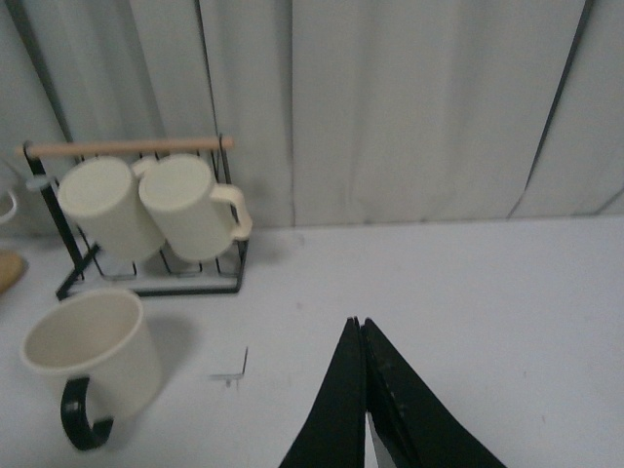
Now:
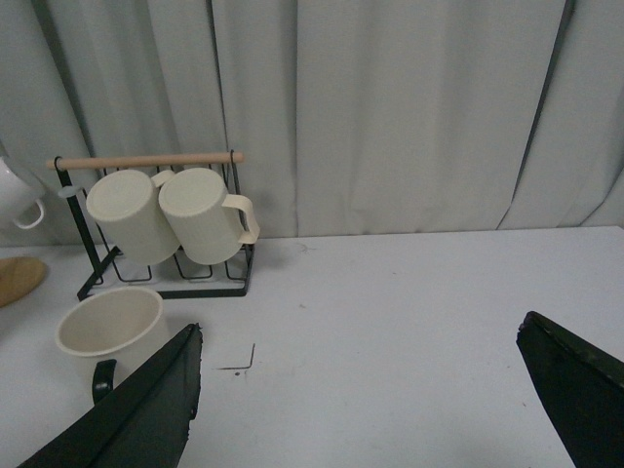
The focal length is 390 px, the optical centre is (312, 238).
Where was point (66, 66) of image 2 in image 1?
[33, 40]
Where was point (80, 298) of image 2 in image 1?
[59, 298]
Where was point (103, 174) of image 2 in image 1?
[81, 161]
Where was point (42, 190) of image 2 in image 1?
[13, 179]
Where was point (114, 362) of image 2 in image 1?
[87, 379]
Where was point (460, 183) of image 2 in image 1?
[470, 170]
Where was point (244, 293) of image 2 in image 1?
[236, 291]
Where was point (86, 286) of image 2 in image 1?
[66, 283]
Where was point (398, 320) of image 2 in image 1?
[403, 320]
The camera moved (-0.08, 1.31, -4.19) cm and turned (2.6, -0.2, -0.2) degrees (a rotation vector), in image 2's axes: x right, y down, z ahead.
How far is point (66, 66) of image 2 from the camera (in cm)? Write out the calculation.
In image 1: (33, 40)
Lens distortion: small
Without the rotation = (33, 40) rotated by (-2.6, 0.2, 0.2) degrees = (42, 61)
Parallax in x = 42 − 66 = -24 px
Pixels from centre = 42 − 312 = -270 px
Depth = (focal length × move right − pixels from centre × move ahead) / parallax = (390 × (-0.08) − (-270) × (-4.19)) / (-24) = (-31.2 − 1131.3) / (-24) = -1162.5 / (-24) = 48.4 cm
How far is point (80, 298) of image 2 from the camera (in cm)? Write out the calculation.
In image 1: (59, 298)
Lens distortion: small
Without the rotation = (59, 298) rotated by (-2.6, 0.2, 0.2) degrees = (59, 315)
Parallax in x = 59 − 80 = -21 px
Pixels from centre = 59 − 312 = -253 px
Depth = (focal length × move right − pixels from centre × move ahead) / parallax = (390 × (-0.08) − (-253) × (-4.19)) / (-21) = (-31.2 − 1060.07) / (-21) = -1091.27 / (-21) = 52.0 cm
